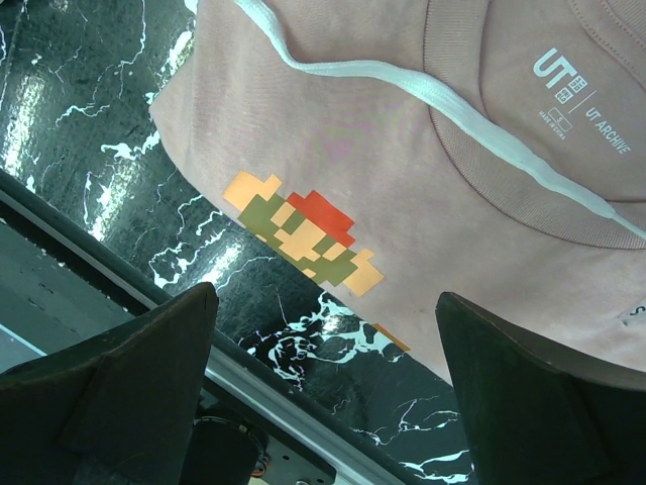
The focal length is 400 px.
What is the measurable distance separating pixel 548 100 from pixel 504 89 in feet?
0.060

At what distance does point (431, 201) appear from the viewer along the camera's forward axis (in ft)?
0.637

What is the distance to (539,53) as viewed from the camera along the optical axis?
0.155 meters

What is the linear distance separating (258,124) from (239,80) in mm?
20

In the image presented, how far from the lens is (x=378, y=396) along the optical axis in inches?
11.60

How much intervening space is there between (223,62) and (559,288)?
0.631 ft

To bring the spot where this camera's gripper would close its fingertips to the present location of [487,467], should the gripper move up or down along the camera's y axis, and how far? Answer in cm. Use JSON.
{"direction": "down", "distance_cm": 3.9}

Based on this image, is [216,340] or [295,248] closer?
[295,248]

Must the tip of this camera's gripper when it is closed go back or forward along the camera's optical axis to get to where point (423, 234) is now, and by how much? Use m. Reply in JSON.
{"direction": "forward", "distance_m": 0.053}

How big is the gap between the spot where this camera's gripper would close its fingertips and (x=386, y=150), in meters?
0.079

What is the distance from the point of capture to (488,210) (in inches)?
7.47

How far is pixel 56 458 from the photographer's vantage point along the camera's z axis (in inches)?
2.57

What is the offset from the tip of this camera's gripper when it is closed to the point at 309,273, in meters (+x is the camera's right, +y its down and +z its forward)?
(-0.008, -0.004, 0.081)

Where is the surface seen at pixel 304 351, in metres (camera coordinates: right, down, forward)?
(-0.016, 0.076, 0.287)

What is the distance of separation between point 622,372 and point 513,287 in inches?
5.43

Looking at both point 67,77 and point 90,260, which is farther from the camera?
point 90,260

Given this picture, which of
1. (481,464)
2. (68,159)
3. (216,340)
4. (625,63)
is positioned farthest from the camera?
(216,340)

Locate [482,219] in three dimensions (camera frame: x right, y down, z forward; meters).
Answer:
(0.076, -0.013, 0.192)

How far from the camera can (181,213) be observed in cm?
24.7

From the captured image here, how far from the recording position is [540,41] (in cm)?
15.3

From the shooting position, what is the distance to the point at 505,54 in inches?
6.17

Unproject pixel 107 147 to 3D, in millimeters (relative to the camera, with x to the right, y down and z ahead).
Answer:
(-131, -59, 234)

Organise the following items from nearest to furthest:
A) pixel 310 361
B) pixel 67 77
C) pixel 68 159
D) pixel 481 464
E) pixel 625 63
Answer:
pixel 481 464 → pixel 625 63 → pixel 67 77 → pixel 68 159 → pixel 310 361

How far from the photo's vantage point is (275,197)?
0.663 ft

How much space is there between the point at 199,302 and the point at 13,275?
0.275 meters

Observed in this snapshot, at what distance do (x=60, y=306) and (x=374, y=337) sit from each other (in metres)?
0.257

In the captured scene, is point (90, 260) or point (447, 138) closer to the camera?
point (447, 138)
